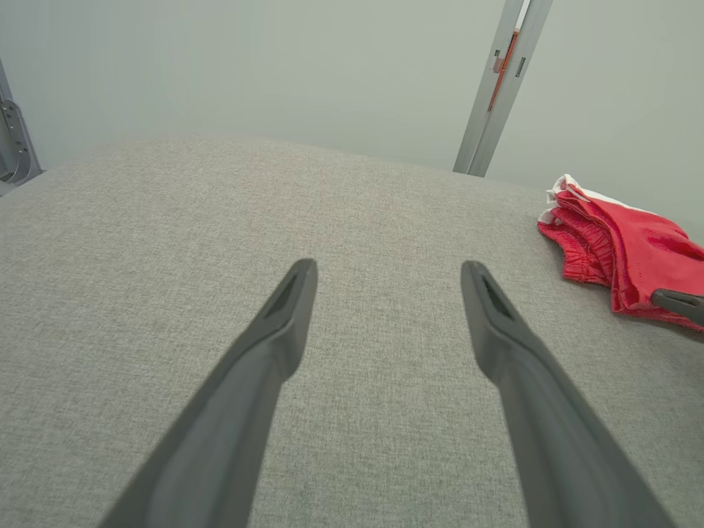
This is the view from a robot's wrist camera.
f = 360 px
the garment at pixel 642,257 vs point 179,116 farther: point 179,116
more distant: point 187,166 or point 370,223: point 187,166
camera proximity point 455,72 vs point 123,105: point 455,72
